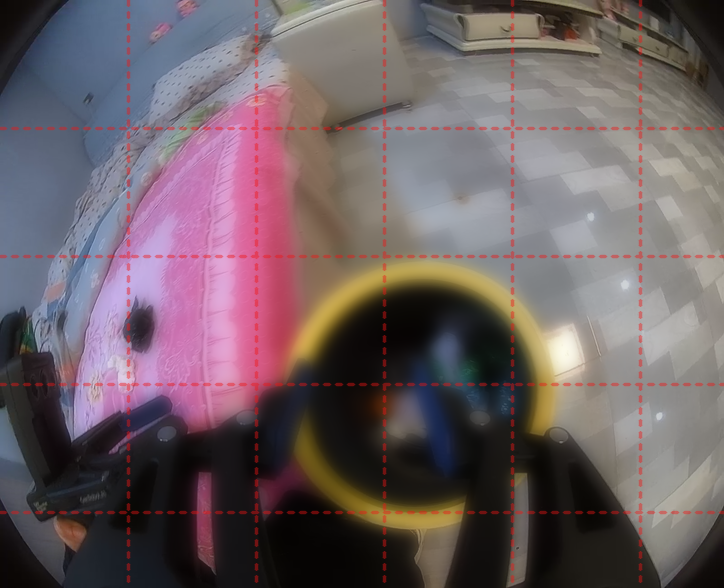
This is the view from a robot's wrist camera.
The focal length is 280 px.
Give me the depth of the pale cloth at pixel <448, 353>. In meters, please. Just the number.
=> 0.406
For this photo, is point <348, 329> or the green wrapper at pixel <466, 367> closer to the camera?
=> point <348, 329>
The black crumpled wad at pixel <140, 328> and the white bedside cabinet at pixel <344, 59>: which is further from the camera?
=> white bedside cabinet
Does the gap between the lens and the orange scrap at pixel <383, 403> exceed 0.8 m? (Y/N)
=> N.
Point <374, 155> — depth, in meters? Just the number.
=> 1.021
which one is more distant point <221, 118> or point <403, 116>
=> point <403, 116>
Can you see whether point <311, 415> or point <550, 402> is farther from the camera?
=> point <311, 415>
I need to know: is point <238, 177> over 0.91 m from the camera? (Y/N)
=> N.
